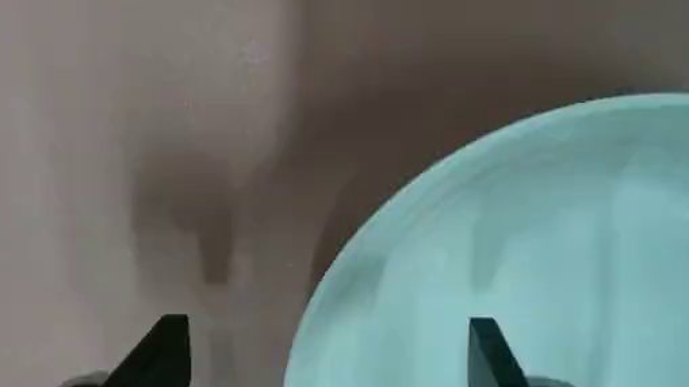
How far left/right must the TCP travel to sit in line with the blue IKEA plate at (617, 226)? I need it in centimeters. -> Right: 9.1 cm.
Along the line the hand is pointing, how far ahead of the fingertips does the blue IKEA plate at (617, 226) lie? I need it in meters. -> 0.016 m.
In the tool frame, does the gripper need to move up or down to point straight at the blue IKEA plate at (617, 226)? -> Up.
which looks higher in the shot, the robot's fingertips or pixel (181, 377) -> The robot's fingertips.
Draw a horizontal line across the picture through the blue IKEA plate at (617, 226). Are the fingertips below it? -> Yes.
